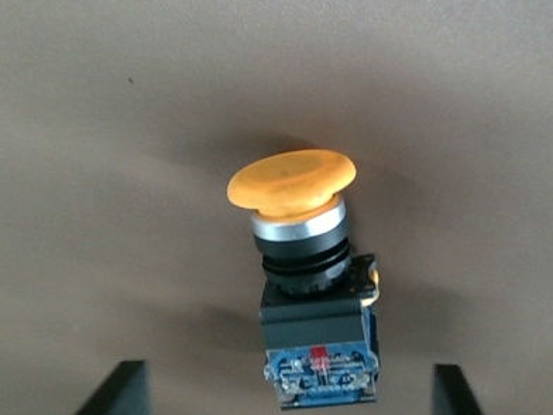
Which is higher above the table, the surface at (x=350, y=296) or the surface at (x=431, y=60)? The one that's higher is the surface at (x=350, y=296).
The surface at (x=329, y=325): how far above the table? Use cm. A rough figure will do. Relative to the table, the height of the surface at (x=329, y=325) is 3 centimetres.
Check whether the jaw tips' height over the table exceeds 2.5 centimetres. Yes
